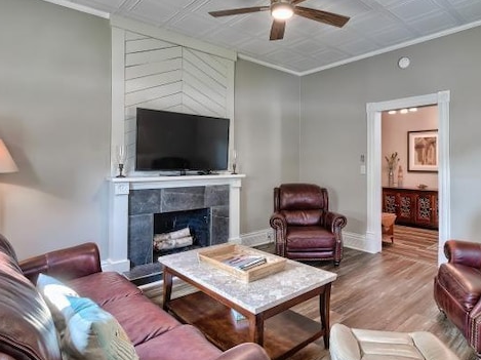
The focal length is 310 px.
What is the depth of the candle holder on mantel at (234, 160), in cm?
452.3
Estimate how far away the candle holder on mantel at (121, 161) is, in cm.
354.3
